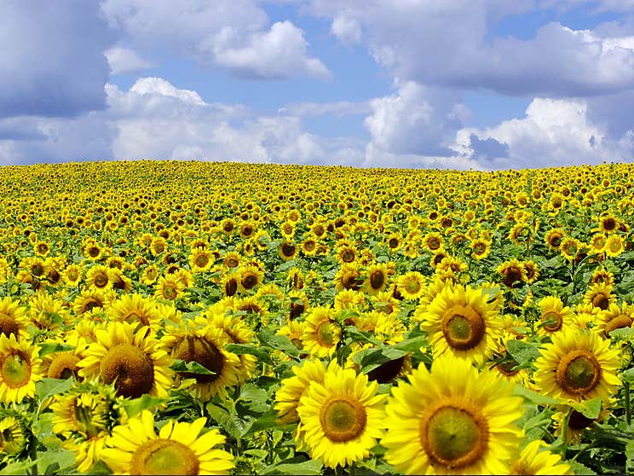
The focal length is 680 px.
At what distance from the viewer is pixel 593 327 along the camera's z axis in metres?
5.10

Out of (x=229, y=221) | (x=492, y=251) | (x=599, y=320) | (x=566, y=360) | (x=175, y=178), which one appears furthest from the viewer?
(x=175, y=178)

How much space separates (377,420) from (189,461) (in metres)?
0.78

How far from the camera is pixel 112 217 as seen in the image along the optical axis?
22.7 meters

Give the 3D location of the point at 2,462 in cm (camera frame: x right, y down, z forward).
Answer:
(-152, 109, 324)

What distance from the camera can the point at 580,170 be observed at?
94.9ft

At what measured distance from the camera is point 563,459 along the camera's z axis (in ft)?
9.81

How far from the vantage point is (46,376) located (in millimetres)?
3841

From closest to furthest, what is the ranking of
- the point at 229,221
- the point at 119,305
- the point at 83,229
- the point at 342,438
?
the point at 342,438
the point at 119,305
the point at 229,221
the point at 83,229

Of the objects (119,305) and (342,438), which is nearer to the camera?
(342,438)

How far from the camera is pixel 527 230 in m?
15.2

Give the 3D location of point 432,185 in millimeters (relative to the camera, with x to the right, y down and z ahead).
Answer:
(4700, -2131, 28122)

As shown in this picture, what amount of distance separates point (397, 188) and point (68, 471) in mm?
25376

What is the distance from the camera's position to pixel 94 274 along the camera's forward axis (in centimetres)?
1001

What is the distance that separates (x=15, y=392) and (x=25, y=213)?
85.1 ft

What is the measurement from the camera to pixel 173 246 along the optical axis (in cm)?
1627

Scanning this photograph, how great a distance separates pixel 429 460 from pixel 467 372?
1.11ft

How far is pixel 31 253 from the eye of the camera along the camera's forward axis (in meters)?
18.0

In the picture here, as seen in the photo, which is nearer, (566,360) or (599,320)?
(566,360)

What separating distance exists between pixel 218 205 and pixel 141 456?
24.5 m

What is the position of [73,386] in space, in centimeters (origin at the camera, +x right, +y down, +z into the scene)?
(-110, 67, 304)

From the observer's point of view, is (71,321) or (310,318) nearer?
(310,318)

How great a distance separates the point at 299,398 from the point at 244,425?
17.4 inches
